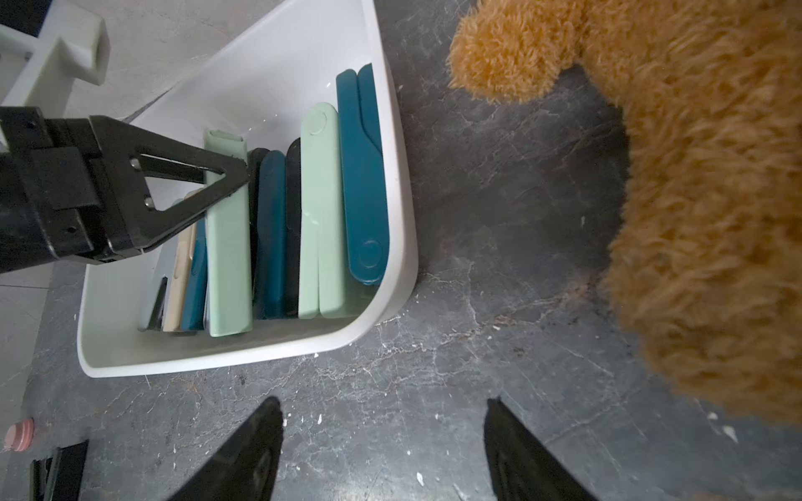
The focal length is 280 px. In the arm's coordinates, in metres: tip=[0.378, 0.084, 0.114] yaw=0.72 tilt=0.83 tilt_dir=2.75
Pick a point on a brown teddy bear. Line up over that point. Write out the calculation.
Brown teddy bear: pixel (697, 65)
Where the gripper would land: (455, 373)
Error right in the image ≈ 0.108 m
Error up in the image ≈ 0.111 m
Image right, in the arm's axes = (cos(yaw), sin(yaw)) = (cos(0.72), sin(0.72)) = (0.752, 0.659)
Image up, in the arm's axes = (-sin(yaw), cos(yaw)) = (-0.659, 0.752)
Move = error right × image right + error up × image up = 0.108 × (0.752, 0.659) + 0.111 × (-0.659, 0.752) = (0.008, 0.155) m
Goal = tip + move = (0.378, 0.084) + (0.008, 0.155) = (0.386, 0.239) m
Length of the move = √(0.008² + 0.155²) = 0.155 m
Lined up before the move (within 0.02 m)? 0.155 ≥ 0.02, so no
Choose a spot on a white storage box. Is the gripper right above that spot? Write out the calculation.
White storage box: pixel (252, 94)
Where the gripper would land: (455, 373)
Error right in the image ≈ -0.177 m
Error up in the image ≈ 0.232 m
Image right, in the arm's axes = (cos(yaw), sin(yaw)) = (cos(0.72), sin(0.72)) = (0.752, 0.659)
Image up, in the arm's axes = (-sin(yaw), cos(yaw)) = (-0.659, 0.752)
Move = error right × image right + error up × image up = -0.177 × (0.752, 0.659) + 0.232 × (-0.659, 0.752) = (-0.286, 0.058) m
Goal = tip + move = (0.378, 0.084) + (-0.286, 0.058) = (0.092, 0.142) m
Length of the move = √((-0.286)² + 0.058²) = 0.292 m
Lined up (within 0.02 m)? 0.292 ≥ 0.02, so no
